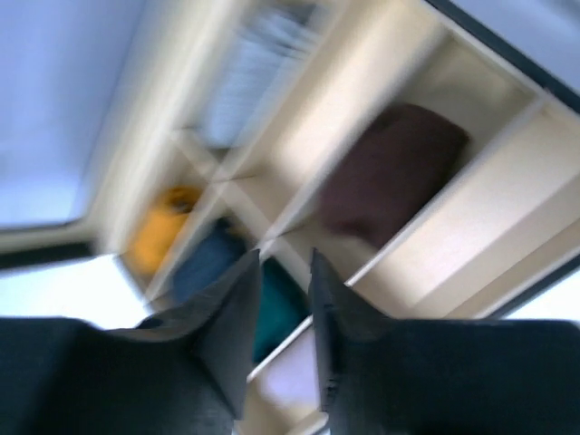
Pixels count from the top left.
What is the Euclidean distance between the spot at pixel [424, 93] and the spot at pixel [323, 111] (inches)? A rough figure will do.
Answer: 3 inches
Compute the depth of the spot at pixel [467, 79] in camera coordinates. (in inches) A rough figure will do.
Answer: 8 inches
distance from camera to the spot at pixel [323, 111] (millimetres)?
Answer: 259 millimetres
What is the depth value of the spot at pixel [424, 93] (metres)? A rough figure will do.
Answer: 0.22 metres
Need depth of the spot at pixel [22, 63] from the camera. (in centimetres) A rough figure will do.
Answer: 23 centimetres
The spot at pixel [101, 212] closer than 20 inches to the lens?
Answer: yes
